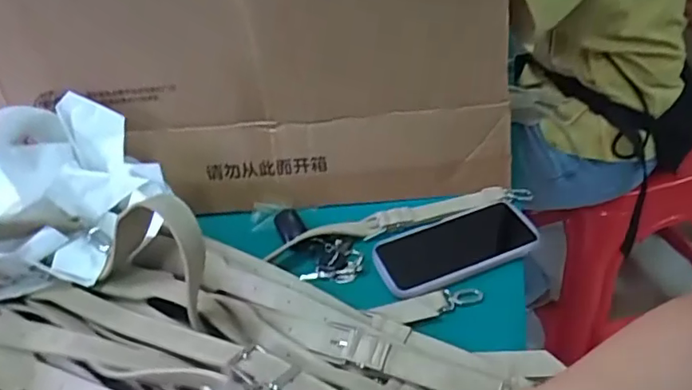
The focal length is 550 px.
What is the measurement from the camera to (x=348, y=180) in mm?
688

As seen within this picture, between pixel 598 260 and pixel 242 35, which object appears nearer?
pixel 242 35

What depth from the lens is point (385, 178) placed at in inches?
26.87

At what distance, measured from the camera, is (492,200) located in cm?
63.4

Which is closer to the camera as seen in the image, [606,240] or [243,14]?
[243,14]

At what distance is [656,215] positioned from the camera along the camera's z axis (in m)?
1.018

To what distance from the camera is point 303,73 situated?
679 millimetres

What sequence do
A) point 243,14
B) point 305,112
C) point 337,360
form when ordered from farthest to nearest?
point 305,112 → point 243,14 → point 337,360

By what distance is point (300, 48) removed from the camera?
0.634m

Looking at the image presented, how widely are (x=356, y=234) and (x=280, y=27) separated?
0.238m

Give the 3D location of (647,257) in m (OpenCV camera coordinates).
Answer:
(0.831, 0.172, 1.464)

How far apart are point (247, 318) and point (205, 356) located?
64mm

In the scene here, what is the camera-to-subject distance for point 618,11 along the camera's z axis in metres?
0.730

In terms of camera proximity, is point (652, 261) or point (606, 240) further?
point (652, 261)

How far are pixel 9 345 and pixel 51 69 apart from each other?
1.096 feet

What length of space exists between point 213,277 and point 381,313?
0.570ft

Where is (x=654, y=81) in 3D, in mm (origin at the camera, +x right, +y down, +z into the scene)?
(484, -177, 843)

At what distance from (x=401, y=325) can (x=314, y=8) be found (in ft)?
1.044

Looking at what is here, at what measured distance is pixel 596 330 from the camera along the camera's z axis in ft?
4.111

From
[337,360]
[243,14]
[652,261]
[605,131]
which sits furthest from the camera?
[652,261]

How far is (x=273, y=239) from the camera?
668 mm

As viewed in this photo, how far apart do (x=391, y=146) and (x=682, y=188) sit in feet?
2.206

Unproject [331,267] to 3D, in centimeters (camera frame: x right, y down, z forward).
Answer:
(-1.4, 7.8, 59.2)
